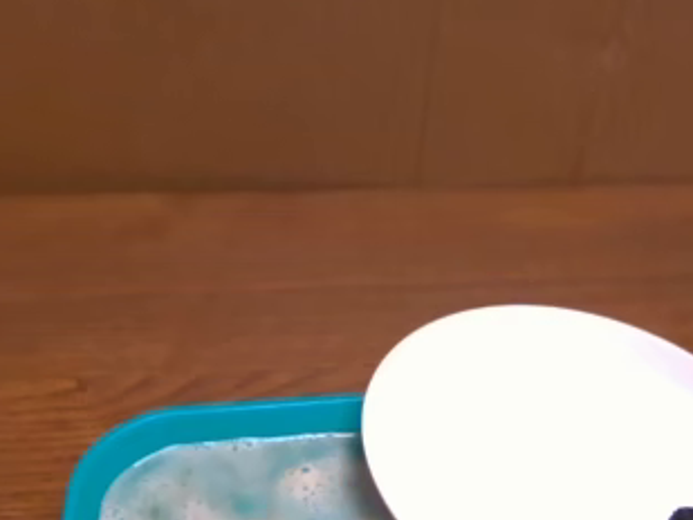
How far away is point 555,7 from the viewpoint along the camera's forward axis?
578mm

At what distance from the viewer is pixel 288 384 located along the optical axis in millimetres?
392

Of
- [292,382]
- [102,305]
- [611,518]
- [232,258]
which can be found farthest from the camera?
[232,258]

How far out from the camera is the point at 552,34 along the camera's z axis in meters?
0.59

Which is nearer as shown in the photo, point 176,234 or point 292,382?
point 292,382

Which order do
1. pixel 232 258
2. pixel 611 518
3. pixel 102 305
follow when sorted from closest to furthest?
pixel 611 518, pixel 102 305, pixel 232 258

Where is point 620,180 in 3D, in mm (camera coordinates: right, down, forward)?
(243, -70, 664)

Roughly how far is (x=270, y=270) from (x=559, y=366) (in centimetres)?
21.0

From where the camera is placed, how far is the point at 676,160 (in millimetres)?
661

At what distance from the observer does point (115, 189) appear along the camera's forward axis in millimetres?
612

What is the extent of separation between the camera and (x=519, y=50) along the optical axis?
1.937 feet

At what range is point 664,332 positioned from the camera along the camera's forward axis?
45.5cm

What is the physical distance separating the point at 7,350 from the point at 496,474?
0.909ft

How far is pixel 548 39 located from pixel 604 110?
84 millimetres

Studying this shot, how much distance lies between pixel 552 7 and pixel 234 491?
0.45 meters

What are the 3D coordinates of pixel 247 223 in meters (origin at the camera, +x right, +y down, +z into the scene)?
(-0.077, -0.028, 0.564)

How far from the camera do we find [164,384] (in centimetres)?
38.7

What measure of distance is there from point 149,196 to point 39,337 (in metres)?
0.20

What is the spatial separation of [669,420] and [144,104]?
1.433 ft

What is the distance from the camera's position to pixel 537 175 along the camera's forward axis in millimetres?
652

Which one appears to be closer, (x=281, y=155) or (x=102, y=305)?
(x=102, y=305)

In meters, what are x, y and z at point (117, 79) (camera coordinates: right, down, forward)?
(-0.180, -0.141, 0.565)

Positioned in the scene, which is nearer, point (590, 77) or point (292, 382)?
point (292, 382)
